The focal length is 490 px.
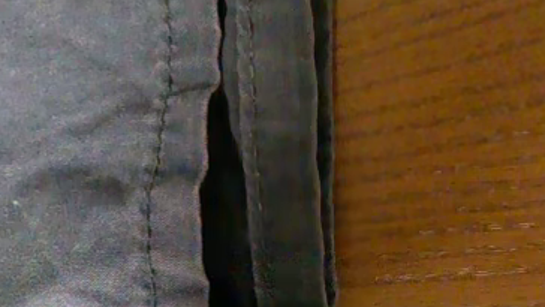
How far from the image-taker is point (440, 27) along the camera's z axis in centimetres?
7.8

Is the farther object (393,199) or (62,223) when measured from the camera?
(62,223)

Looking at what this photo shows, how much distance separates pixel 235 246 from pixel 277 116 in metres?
0.026

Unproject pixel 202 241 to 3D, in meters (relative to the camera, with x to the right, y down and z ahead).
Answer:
(-0.014, 0.017, 0.095)

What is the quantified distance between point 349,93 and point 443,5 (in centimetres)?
1.9

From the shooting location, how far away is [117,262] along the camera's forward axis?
0.101 m

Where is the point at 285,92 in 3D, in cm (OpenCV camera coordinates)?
(0.2, -1.0, 8.5)

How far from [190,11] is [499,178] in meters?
0.060

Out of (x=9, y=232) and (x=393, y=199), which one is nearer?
(x=393, y=199)

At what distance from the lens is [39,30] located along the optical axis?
0.334ft

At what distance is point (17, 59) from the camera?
4.14 inches

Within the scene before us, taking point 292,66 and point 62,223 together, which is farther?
point 62,223

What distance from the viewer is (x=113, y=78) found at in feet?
0.319

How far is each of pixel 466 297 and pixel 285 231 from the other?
0.033m

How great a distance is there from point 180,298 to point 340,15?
0.062 m

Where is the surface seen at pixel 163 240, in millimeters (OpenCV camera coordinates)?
(-22, 18, 97)

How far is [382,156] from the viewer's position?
0.082m

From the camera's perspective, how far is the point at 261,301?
0.090m

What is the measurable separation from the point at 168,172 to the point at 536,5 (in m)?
0.068

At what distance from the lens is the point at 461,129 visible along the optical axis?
0.079 m

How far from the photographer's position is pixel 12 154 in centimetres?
10.9
